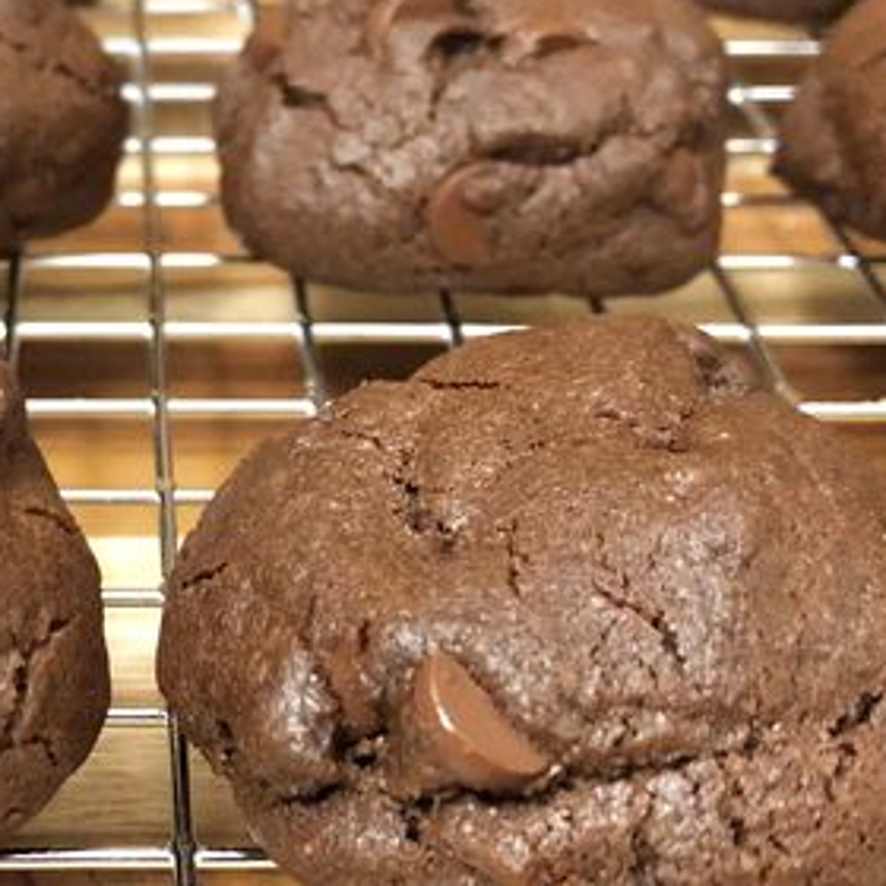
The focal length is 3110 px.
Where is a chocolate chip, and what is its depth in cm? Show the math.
Position in the image: (466, 729)
Edge pixels: (416, 675), (523, 786)
Size in pixels = sqrt((523 - 416)^2 + (786 - 675)^2) = 154 px
Real size: about 1.1 cm
Depth = focal length * real size / size in pixels = 3110 * 1.1 / 154 = 22.2 cm
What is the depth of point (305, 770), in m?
0.229
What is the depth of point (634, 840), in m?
0.223
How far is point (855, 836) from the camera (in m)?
0.224
